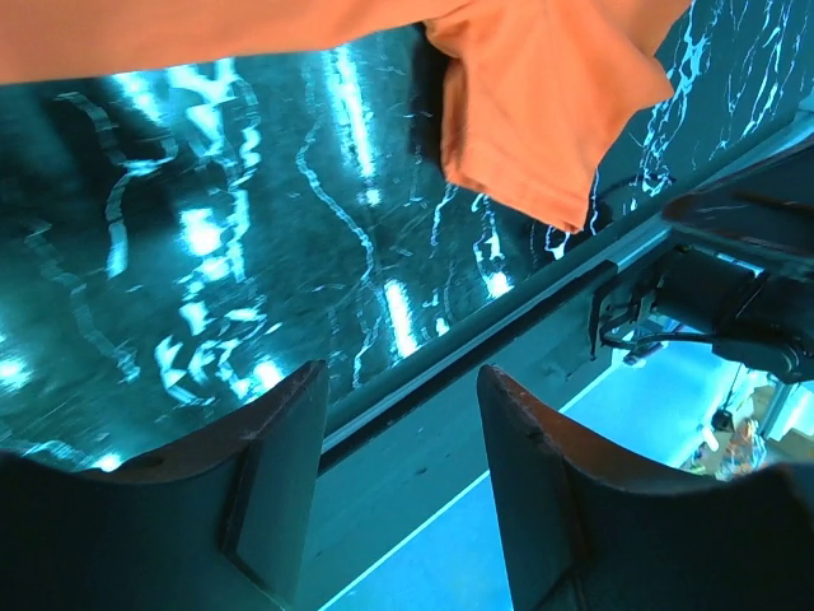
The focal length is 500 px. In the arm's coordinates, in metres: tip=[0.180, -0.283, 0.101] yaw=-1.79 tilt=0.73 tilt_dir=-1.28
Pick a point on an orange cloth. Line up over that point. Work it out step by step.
Orange cloth: pixel (550, 77)
Where the gripper would land: (273, 269)
Offset right in the picture ≈ 0.153 m
Offset up in the picture ≈ 0.069 m
Picture right, in the arm's axes = (cos(yaw), sin(yaw)) = (cos(-1.79), sin(-1.79)) = (-0.217, -0.976)
Picture up, in the arm's axes = (-sin(yaw), cos(yaw)) = (0.976, -0.217)
Move = offset right × picture right + offset up × picture up = 0.153 × (-0.217, -0.976) + 0.069 × (0.976, -0.217) = (0.034, -0.164) m
Target = tip + move = (0.180, -0.283) + (0.034, -0.164) = (0.214, -0.447) m
Distance to move = √(0.034² + (-0.164)²) = 0.167 m
Lined up to begin with (within 0.02 m)? 0.167 ≥ 0.02, so no
